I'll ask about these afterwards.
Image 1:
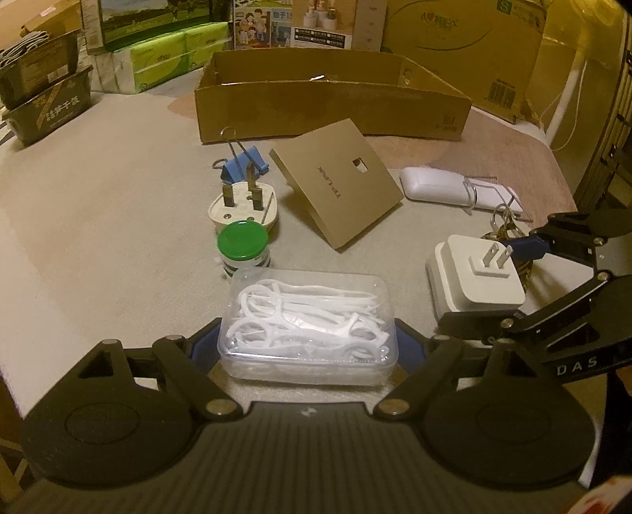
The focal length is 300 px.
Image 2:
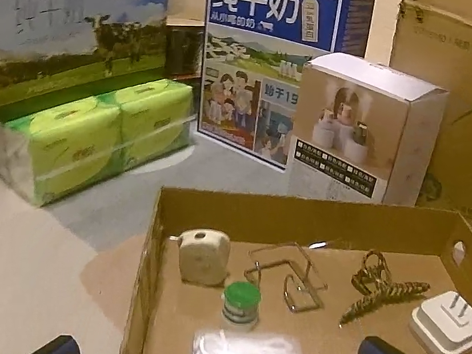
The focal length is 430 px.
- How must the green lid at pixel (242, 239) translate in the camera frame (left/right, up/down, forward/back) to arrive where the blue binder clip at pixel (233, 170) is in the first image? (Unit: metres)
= left: 0.025, then up: 0.062, then forward: 0.071
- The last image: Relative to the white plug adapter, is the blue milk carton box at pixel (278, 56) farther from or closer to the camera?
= farther
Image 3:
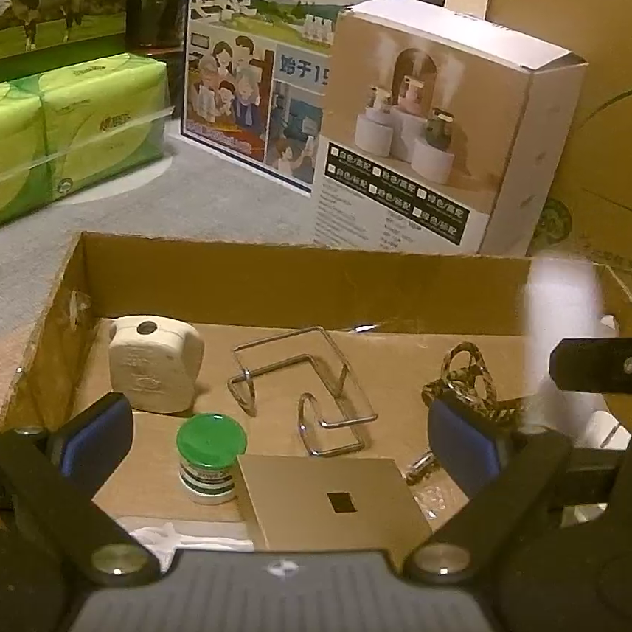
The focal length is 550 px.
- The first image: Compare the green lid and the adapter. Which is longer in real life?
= adapter
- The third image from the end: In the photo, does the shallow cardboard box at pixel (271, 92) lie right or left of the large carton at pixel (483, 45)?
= left
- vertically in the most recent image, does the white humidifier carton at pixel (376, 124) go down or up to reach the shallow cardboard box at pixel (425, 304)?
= down
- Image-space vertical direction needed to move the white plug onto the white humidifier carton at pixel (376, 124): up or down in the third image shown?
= up
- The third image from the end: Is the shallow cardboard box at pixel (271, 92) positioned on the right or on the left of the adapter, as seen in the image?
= left
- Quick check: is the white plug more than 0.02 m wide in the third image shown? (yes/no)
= Yes
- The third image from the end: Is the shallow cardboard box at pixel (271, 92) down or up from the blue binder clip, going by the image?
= up
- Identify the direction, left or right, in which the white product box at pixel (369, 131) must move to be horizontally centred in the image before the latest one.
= left
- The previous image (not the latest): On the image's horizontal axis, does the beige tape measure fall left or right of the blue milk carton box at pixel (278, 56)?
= left
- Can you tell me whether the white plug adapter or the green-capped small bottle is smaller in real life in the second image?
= green-capped small bottle
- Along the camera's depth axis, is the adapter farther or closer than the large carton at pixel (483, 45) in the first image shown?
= closer
